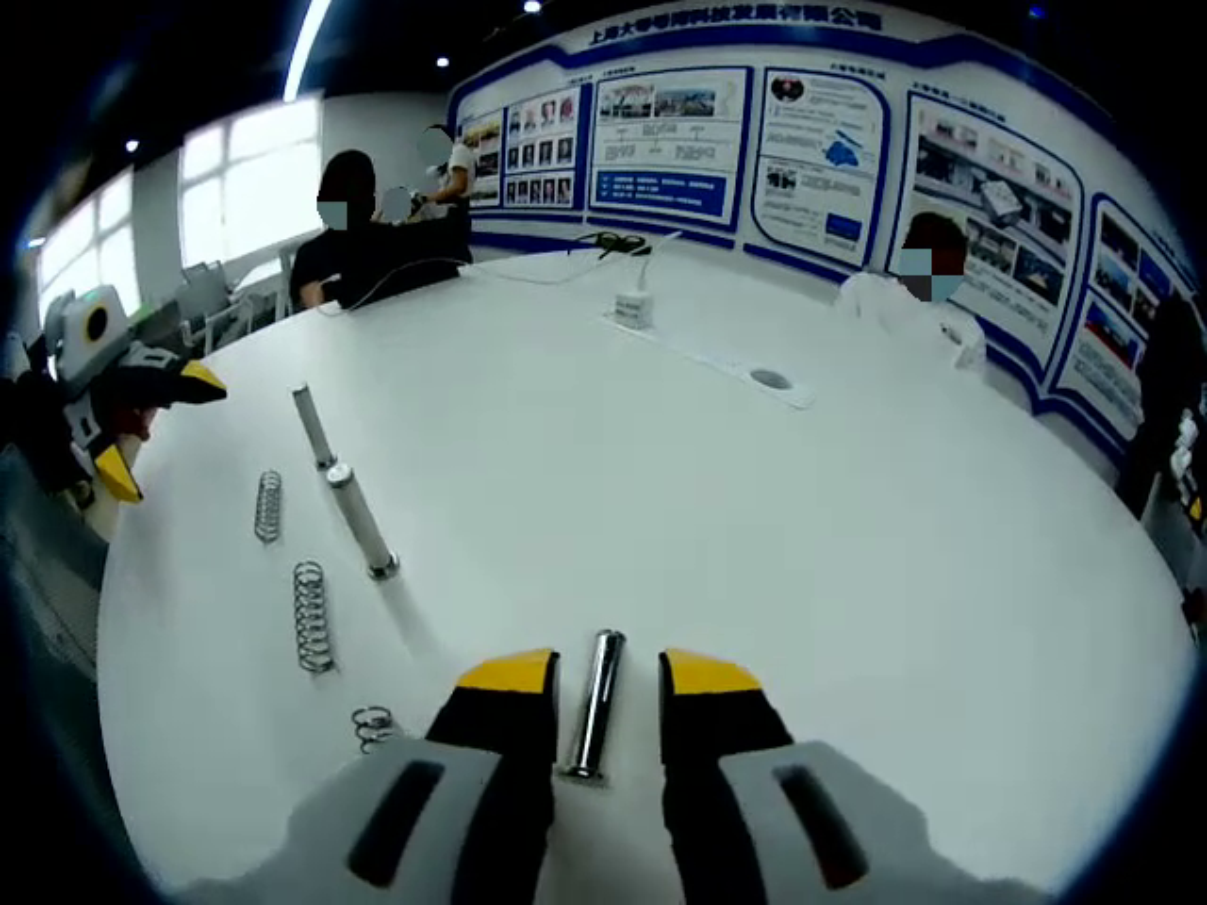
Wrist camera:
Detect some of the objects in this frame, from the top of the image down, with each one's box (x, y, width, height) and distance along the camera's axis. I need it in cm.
1. white plug adapter: [613, 232, 68, 98], 39.8 cm
2. metal pin: [292, 385, 44, 84], 17.9 cm
3. metal pin: [326, 462, 74, 119], 15.1 cm
4. metal coil spring: [292, 560, 44, 113], 11.9 cm
5. metal pin: [560, 630, 66, 154], 9.7 cm
6. metal coil spring: [351, 705, 45, 49], 10.0 cm

